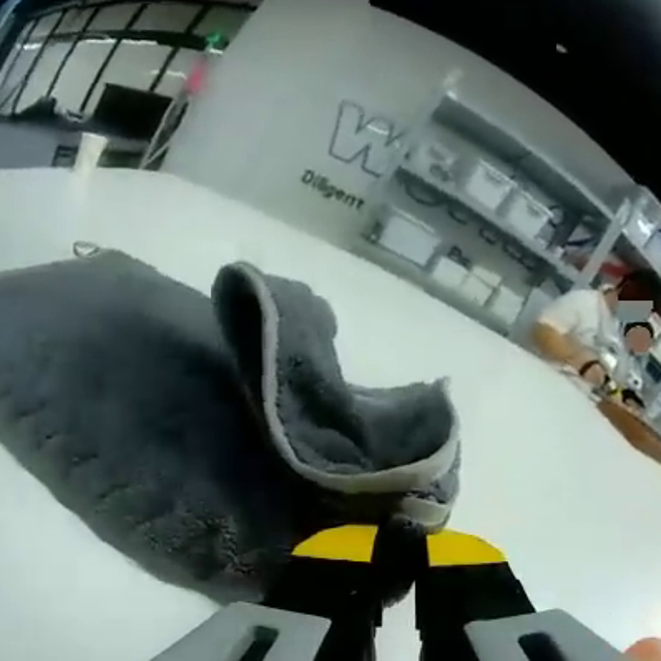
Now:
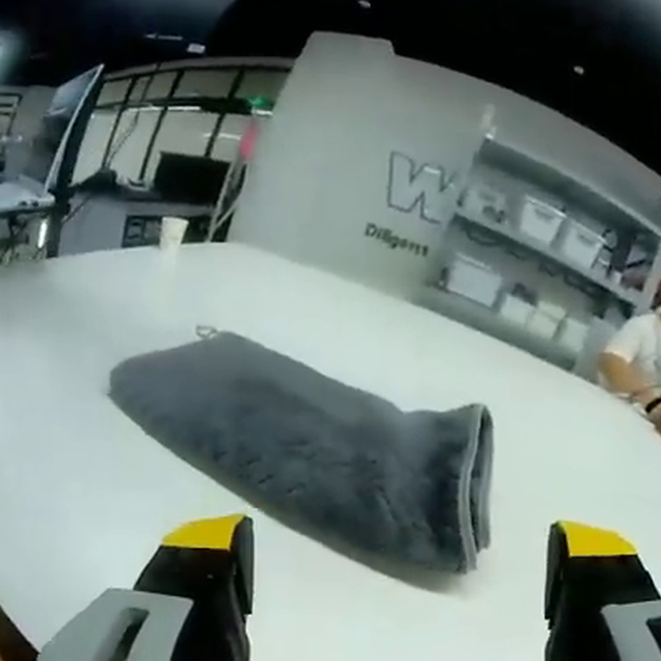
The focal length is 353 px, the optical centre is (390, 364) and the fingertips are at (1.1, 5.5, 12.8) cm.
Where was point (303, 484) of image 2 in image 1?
[137, 477]
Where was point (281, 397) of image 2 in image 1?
[148, 333]
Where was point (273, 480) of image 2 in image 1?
[91, 465]
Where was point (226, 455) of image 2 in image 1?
[32, 417]
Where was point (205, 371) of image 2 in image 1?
[64, 295]
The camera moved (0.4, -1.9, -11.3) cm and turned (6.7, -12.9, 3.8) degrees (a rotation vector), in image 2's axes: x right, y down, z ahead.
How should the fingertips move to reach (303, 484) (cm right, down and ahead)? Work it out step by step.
In image 1: (137, 477)
Lens distortion: too large to triangulate
Depth by eye ≈ 22.9 cm
Right of the camera ≈ -6.1 cm
Down from the camera ≈ 8.3 cm
From the fingertips = (right, down, depth) − fingertips = (-6.1, 8.3, 22.9) − (1.1, 5.5, 12.8) = (-7.2, 2.8, 10.1) cm
Is that point where the fingertips would close? no
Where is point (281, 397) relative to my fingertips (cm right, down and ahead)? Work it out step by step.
In image 1: (148, 333)
Lens distortion: too large to triangulate
Depth by eye ≈ 31.5 cm
Right of the camera ≈ -10.1 cm
Down from the camera ≈ 3.1 cm
From the fingertips = (right, down, depth) − fingertips = (-10.1, 3.1, 31.5) − (1.1, 5.5, 12.8) = (-11.2, -2.4, 18.7) cm
Is that point where the fingertips would close? no
